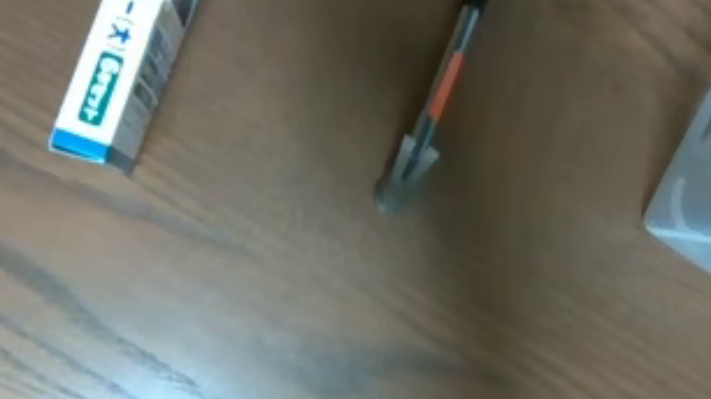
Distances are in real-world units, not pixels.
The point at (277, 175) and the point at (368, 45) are 7.8 cm apart.
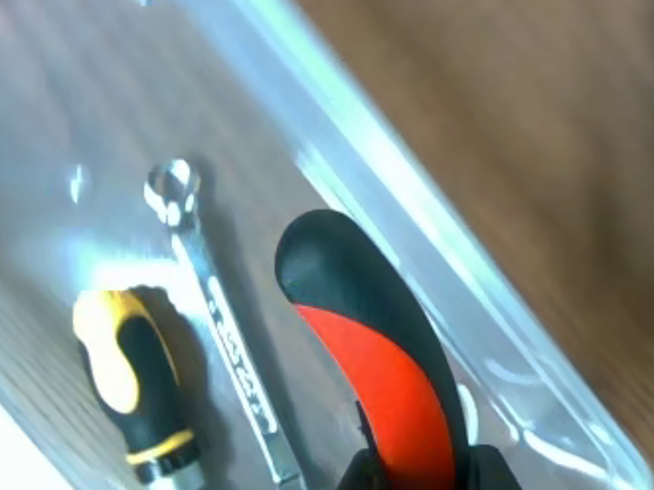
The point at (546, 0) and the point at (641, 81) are 5.9 cm apart.
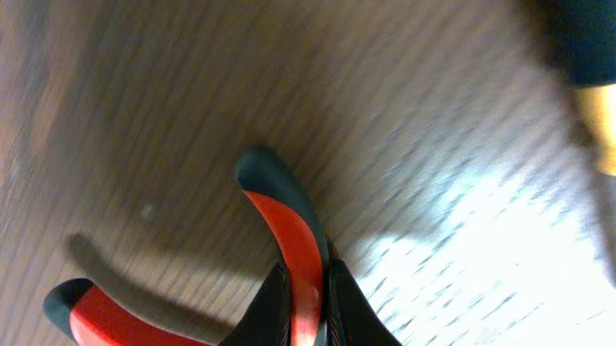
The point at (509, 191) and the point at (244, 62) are 7.8 cm apart.
